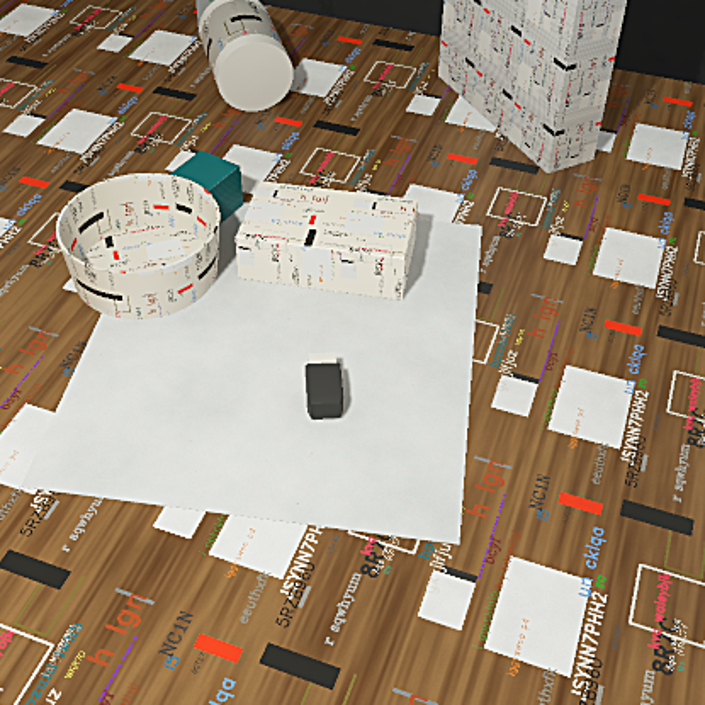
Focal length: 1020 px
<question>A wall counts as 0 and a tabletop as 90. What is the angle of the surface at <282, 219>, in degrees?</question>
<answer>90°</answer>
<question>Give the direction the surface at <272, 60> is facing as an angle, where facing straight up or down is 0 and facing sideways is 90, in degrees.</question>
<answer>90°</answer>
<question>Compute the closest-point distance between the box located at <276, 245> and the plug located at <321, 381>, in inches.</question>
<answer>3 inches</answer>
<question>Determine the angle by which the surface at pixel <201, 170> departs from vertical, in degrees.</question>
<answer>90°</answer>
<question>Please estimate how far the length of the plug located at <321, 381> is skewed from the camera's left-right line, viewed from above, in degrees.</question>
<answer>86°</answer>
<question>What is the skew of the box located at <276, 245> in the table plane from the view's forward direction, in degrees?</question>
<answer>81°</answer>
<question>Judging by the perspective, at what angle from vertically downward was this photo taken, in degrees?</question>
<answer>45°</answer>
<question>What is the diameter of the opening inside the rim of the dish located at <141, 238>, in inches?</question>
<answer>4 inches</answer>
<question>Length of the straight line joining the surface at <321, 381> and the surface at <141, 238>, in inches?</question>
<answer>8 inches</answer>
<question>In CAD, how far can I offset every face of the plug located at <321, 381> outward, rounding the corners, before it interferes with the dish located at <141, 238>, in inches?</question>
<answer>4 inches</answer>
